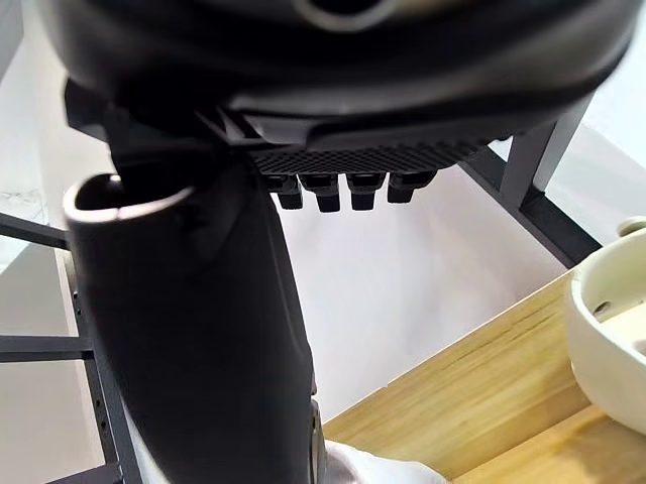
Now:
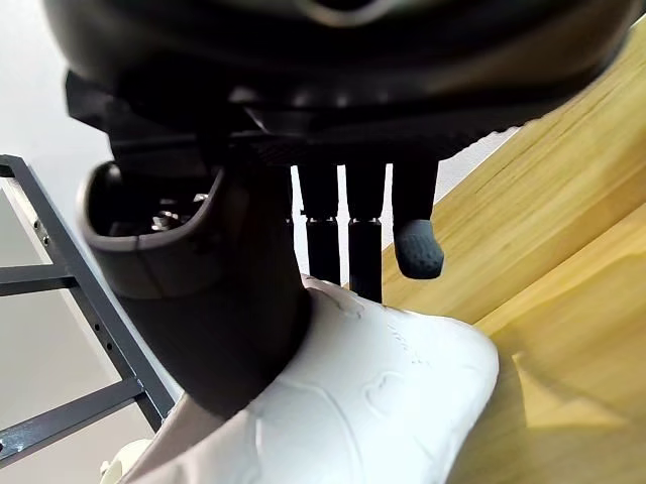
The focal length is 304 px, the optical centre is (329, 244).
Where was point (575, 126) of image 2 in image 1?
[521, 334]
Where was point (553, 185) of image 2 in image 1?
[503, 379]
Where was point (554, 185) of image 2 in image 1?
[504, 379]
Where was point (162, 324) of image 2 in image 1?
on the gripper
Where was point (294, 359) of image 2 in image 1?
out of view
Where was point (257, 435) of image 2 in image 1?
out of view
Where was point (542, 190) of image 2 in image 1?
[494, 381]
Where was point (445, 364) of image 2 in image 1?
out of view
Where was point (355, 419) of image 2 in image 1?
out of view
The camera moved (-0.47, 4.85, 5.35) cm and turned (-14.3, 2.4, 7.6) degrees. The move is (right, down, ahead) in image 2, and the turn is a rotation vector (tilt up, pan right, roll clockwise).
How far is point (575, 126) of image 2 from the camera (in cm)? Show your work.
Same point in image 1: (521, 334)
Lens distortion: small
Corrected for the turn = (521, 334) rotated by (14.3, -2.4, -7.6) degrees = (503, 231)
Disparity in y = 231 - 126 = 105 px
Pixels from centre = 231 - 244 = -13 px
Depth = (focal length × move down - pixels from centre × move ahead) / disparity = (304 × 4.85 - (-13) × 5.35) / 105 = (1474.4 - (-69.55)) / 105 = 1543.95 / 105 = 14.7 cm
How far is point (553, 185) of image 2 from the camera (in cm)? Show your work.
Same point in image 1: (503, 379)
Lens distortion: small
Corrected for the turn = (503, 379) rotated by (14.3, -2.4, -7.6) degrees = (486, 273)
Disparity in y = 273 - 185 = 88 px
Pixels from centre = 273 - 244 = 29 px
Depth = (focal length × move down - pixels from centre × move ahead) / disparity = (304 × 4.85 - 29 × 5.35) / 88 = (1474.4 - 155.15) / 88 = 1319.25 / 88 = 15.0 cm
